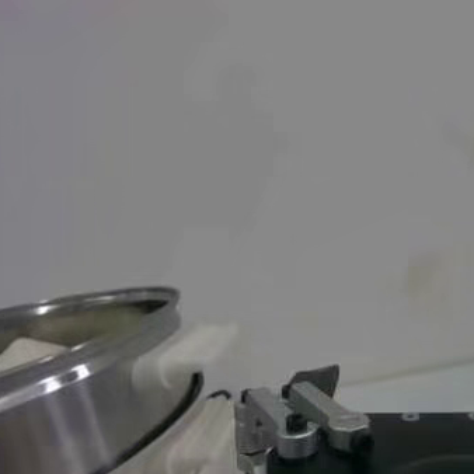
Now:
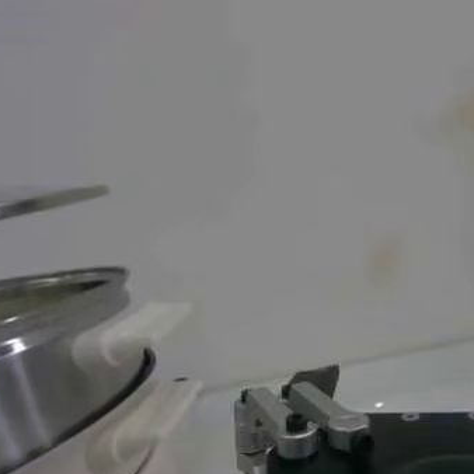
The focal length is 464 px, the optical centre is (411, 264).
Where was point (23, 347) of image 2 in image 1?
[87, 372]
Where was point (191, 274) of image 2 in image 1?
[232, 290]
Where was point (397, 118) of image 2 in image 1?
[433, 137]
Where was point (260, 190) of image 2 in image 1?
[299, 208]
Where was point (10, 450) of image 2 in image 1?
[76, 471]
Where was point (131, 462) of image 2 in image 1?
out of view
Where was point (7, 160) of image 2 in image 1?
[66, 182]
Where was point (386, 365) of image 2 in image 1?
[421, 382]
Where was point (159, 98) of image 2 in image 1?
[204, 122]
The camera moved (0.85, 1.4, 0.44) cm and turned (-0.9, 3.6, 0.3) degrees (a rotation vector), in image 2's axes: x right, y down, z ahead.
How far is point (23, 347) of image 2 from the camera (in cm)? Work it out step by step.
Same point in image 1: (87, 372)
Lens distortion: too large to triangulate
Estimated depth: about 24.5 cm
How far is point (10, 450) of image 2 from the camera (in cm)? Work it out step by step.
Same point in image 1: (76, 471)
Lens distortion: too large to triangulate
Estimated depth: about 23.6 cm
